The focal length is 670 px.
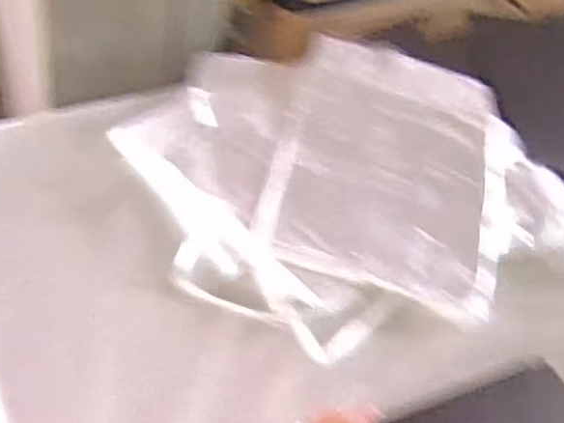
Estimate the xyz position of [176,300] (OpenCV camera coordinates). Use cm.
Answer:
(-10.4, 8.8, 66.2)

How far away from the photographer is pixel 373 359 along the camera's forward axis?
25.87 inches

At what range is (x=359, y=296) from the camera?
69.5cm

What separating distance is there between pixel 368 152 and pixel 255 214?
16.3 cm

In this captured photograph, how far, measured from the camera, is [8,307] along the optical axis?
1.975 ft

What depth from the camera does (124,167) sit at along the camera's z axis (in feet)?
2.39

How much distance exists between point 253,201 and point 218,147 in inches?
3.33

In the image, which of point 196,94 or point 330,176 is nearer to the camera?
point 330,176

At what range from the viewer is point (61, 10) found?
0.81m

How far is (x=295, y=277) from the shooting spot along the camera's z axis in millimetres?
692

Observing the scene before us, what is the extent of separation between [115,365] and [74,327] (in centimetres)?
5.2

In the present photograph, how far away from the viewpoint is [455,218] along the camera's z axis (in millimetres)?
760

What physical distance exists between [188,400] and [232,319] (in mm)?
92

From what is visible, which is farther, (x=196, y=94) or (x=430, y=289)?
(x=196, y=94)

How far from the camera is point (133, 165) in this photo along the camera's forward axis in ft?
2.40

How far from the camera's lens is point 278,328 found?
0.66 m

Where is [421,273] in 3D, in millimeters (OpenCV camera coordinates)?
(146, 65, 714)

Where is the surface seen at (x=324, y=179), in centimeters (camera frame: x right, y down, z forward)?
(4.8, -3.6, 75.2)

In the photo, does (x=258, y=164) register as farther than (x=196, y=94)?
No

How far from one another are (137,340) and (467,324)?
1.087 feet

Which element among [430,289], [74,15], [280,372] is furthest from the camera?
[74,15]

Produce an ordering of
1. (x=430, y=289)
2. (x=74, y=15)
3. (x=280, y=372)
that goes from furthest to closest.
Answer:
(x=74, y=15) → (x=430, y=289) → (x=280, y=372)
